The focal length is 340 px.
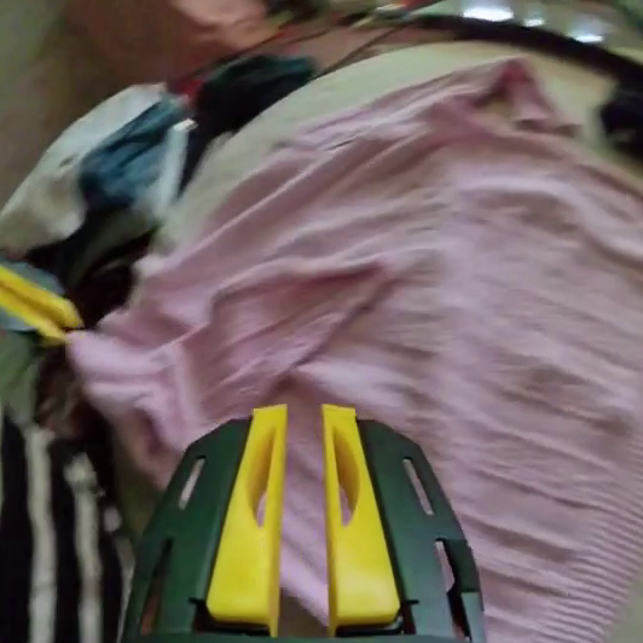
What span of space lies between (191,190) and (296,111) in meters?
0.192

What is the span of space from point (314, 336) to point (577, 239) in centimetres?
22.7

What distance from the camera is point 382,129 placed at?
35.2cm

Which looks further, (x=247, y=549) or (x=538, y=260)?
(x=538, y=260)

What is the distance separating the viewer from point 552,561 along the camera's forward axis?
12.9 centimetres

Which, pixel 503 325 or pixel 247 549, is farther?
pixel 503 325

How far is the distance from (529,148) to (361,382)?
0.939 ft

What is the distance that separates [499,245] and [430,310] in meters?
0.088

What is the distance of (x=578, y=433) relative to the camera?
158mm

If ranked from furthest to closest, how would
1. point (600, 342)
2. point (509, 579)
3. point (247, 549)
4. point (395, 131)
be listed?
point (395, 131) → point (600, 342) → point (509, 579) → point (247, 549)

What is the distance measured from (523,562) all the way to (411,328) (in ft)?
0.519

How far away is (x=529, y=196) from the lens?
0.269 meters

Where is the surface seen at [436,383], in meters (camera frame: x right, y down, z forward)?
(0.070, 0.035, 0.197)

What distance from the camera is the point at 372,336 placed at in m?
0.226

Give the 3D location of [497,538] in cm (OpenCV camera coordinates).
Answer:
(9.9, 11.0, 14.3)

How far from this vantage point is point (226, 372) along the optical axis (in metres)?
0.255

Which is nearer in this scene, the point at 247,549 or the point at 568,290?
the point at 247,549

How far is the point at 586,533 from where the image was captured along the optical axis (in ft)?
0.429

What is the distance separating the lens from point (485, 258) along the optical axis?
249 mm

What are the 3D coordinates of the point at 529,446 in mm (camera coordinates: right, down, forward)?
(119, 63, 162)

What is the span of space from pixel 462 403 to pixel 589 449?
0.274ft

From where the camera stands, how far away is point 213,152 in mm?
515

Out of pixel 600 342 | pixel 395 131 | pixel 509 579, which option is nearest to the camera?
pixel 509 579
